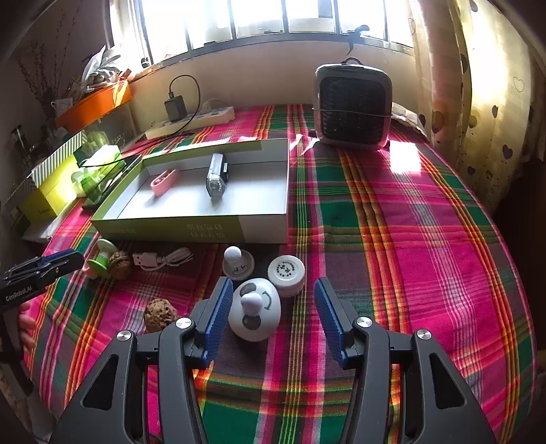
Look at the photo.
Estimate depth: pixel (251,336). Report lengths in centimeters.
Depth: 12.3 centimeters.
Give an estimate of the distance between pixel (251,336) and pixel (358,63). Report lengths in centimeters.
About 38.4 centimeters, straight-line.
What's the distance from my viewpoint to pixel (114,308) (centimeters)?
Around 15.1 centimeters.
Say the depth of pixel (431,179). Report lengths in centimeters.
The depth is 23.3 centimeters.
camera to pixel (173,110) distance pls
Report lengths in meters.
0.442 meters.
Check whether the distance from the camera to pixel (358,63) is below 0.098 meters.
no
